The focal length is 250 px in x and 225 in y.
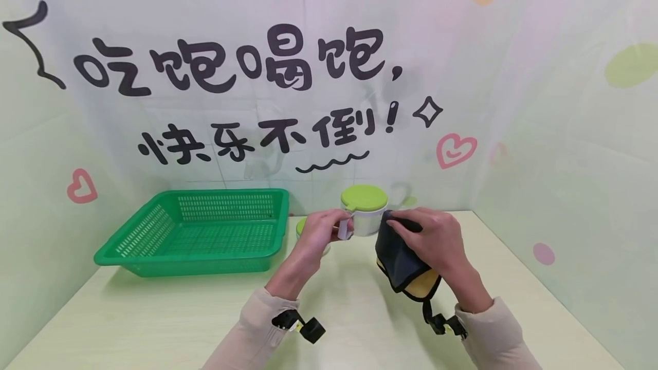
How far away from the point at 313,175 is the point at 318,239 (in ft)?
1.134

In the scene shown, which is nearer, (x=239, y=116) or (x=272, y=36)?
(x=272, y=36)

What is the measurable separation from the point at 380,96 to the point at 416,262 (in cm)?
40.9

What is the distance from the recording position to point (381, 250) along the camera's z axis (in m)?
0.485

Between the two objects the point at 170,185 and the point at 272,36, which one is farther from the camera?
the point at 170,185

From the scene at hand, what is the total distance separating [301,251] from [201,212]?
0.474 metres

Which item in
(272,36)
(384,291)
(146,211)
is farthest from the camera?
(146,211)

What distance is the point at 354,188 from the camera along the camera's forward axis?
459 mm

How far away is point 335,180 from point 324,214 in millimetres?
300

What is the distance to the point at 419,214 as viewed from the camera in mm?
377

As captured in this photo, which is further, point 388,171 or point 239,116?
point 388,171

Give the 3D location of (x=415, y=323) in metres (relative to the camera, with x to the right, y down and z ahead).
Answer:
(0.149, 0.300, 0.474)

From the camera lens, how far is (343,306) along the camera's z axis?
0.487 m

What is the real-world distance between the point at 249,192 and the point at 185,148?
0.195 meters

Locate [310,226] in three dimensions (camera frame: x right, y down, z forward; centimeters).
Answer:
(-4.2, 7.5, 38.0)

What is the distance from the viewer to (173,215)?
0.675 metres

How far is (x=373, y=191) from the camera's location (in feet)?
1.478

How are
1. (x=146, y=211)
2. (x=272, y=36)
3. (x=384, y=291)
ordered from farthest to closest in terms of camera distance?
(x=146, y=211) → (x=384, y=291) → (x=272, y=36)

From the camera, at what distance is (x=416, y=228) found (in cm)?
39.5

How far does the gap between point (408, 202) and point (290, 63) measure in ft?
1.708

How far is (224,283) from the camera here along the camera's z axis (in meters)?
0.535

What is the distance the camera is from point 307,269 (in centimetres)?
35.5

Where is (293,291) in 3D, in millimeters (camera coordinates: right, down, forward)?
(-63, 171, 351)
